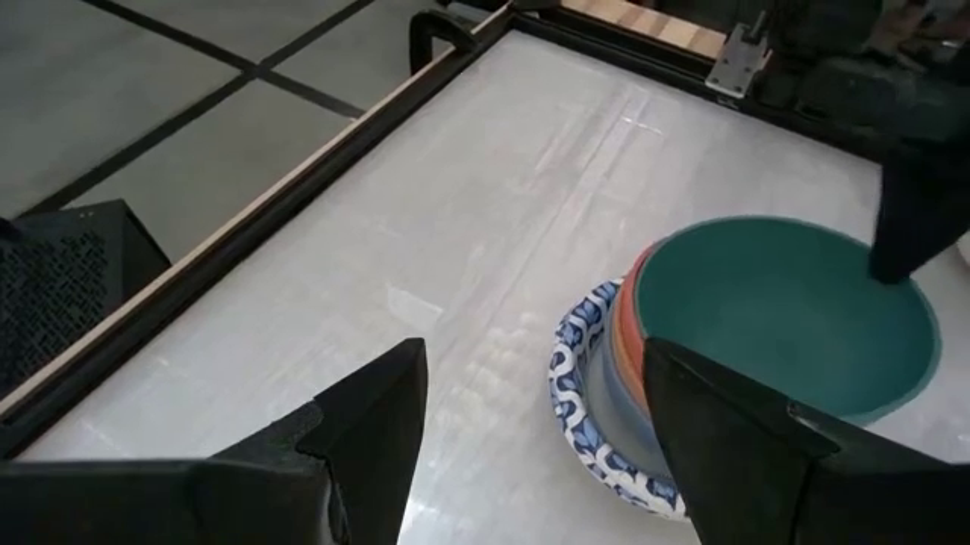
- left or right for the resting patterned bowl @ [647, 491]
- right
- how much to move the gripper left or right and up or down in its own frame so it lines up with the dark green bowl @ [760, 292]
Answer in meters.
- 0.184 m to the right / 0.075 m down
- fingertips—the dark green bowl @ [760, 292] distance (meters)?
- ~0.304 m
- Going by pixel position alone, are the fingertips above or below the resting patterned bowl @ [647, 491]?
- above
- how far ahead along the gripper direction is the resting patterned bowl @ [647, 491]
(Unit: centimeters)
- ~14.5 cm
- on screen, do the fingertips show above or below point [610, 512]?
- above
